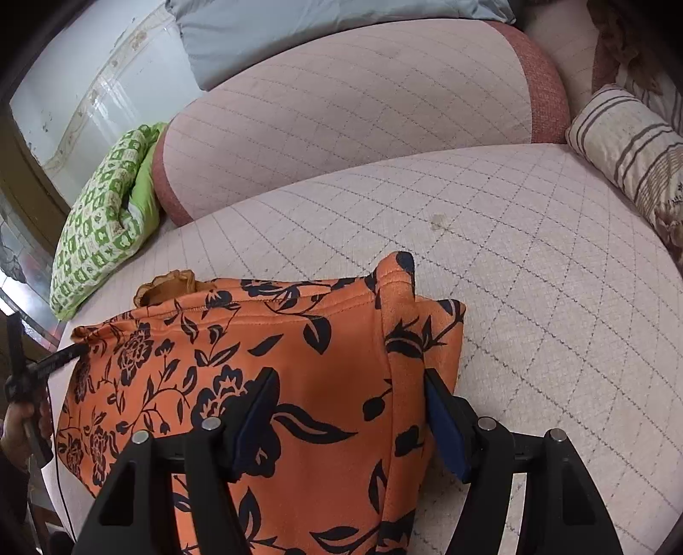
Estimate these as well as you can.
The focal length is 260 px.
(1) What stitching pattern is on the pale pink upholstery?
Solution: Diamond quilting
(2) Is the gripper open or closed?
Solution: Open
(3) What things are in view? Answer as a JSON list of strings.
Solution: ["orange cloth with black flowers", "pale pink quilted surface", "pale pink cushion with darker pink ends", "green and white patterned cushion", "striped cushion", "grey cloth", "black gripper", "hand holding a black device"]
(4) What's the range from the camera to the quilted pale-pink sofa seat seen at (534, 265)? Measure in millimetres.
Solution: 148 mm
